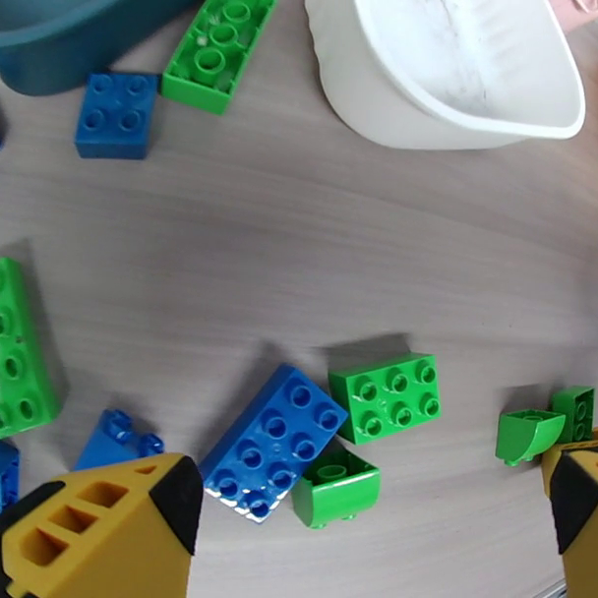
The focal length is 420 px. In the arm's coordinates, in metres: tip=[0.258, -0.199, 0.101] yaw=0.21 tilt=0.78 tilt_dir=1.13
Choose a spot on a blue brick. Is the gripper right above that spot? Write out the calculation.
Blue brick: at (291, 420)
Where the gripper would land: (272, 434)
Offset right in the image ≈ 0.009 m
Offset up in the image ≈ 0.005 m
Image right, in the arm's axes = (cos(yaw), sin(yaw)) = (cos(0.21), sin(0.21)) = (0.978, 0.208)
Image up, in the arm's axes = (-sin(yaw), cos(yaw)) = (-0.208, 0.978)
Move = offset right · image right + offset up · image up = 0.009 · (0.978, 0.208) + 0.005 · (-0.208, 0.978) = (0.008, 0.007) m
New position = tip + move = (0.258, -0.199) + (0.008, 0.007) = (0.266, -0.192) m
Distance to move = √(0.008² + 0.007²) = 0.011 m
Lined up (within 0.02 m)? 0.011 < 0.02, so yes
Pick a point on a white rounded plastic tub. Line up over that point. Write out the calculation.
White rounded plastic tub: at (512, 94)
Where the gripper would land: (272, 434)
Offset right in the image ≈ 0.155 m
Offset up in the image ≈ 0.199 m
Image right, in the arm's axes = (cos(yaw), sin(yaw)) = (cos(0.21), sin(0.21)) = (0.978, 0.208)
Image up, in the arm's axes = (-sin(yaw), cos(yaw)) = (-0.208, 0.978)
Move = offset right · image right + offset up · image up = 0.155 · (0.978, 0.208) + 0.199 · (-0.208, 0.978) = (0.110, 0.227) m
New position = tip + move = (0.258, -0.199) + (0.110, 0.227) = (0.368, 0.028) m
Distance to move = √(0.110² + 0.227²) = 0.252 m
Lined up before the move (within 0.02 m)? 0.252 ≥ 0.02, so no
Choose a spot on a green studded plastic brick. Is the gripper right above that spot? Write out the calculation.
Green studded plastic brick: at (204, 73)
Where the gripper would land: (272, 434)
Offset right in the image ≈ -0.039 m
Offset up in the image ≈ 0.143 m
Image right, in the arm's axes = (cos(yaw), sin(yaw)) = (cos(0.21), sin(0.21)) = (0.978, 0.208)
Image up, in the arm's axes = (-sin(yaw), cos(yaw)) = (-0.208, 0.978)
Move = offset right · image right + offset up · image up = -0.039 · (0.978, 0.208) + 0.143 · (-0.208, 0.978) = (-0.068, 0.132) m
New position = tip + move = (0.258, -0.199) + (-0.068, 0.132) = (0.190, -0.067) m
Distance to move = √((-0.068)² + 0.132²) = 0.148 m
Lined up (within 0.02 m)? 0.148 ≥ 0.02, so no
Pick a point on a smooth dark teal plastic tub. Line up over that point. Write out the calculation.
Smooth dark teal plastic tub: at (73, 42)
Where the gripper would land: (272, 434)
Offset right in the image ≈ -0.095 m
Offset up in the image ≈ 0.134 m
Image right, in the arm's axes = (cos(yaw), sin(yaw)) = (cos(0.21), sin(0.21)) = (0.978, 0.208)
Image up, in the arm's axes = (-sin(yaw), cos(yaw)) = (-0.208, 0.978)
Move = offset right · image right + offset up · image up = -0.095 · (0.978, 0.208) + 0.134 · (-0.208, 0.978) = (-0.121, 0.111) m
New position = tip + move = (0.258, -0.199) + (-0.121, 0.111) = (0.137, -0.088) m
Distance to move = √((-0.121)² + 0.111²) = 0.164 m
Lined up before the move (within 0.02 m)? 0.164 ≥ 0.02, so no
